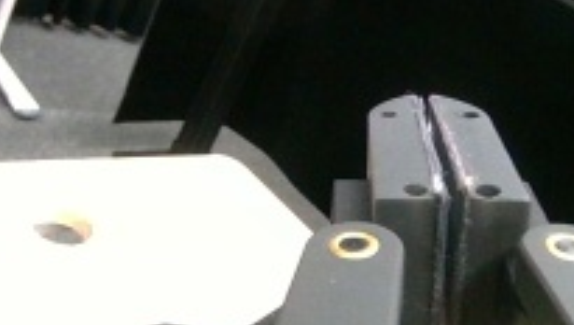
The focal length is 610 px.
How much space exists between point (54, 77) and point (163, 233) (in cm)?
182.8

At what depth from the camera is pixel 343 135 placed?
170.0 centimetres

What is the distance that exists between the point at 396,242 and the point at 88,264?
1.482 ft

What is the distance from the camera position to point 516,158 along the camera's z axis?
135.0cm

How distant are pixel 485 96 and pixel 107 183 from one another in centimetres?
103.6

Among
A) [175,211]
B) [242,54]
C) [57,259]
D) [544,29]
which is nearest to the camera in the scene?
[57,259]

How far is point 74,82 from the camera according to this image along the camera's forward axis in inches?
87.88

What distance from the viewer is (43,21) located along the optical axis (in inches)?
98.26

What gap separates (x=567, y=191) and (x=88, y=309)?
111.3 cm

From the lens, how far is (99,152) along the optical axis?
1.923 meters

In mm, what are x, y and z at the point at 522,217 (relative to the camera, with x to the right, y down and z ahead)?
(31, 7, 77)

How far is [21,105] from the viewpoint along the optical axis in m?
1.915

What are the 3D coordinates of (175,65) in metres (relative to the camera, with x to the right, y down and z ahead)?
(-0.303, -0.270, 1.719)

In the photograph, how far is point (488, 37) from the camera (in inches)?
53.93

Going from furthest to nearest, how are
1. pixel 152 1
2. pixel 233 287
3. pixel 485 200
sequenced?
1. pixel 152 1
2. pixel 233 287
3. pixel 485 200

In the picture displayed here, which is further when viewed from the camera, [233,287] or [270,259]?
[270,259]

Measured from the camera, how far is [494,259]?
0.260ft

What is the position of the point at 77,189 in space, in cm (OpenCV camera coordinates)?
(-18.0, 2.1, 56.2)

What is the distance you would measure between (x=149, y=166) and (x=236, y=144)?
1.337 m

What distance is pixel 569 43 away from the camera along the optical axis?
1.238m

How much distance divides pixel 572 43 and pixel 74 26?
6.698 ft

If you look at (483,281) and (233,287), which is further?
(233,287)

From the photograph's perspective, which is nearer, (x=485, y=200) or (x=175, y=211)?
(x=485, y=200)
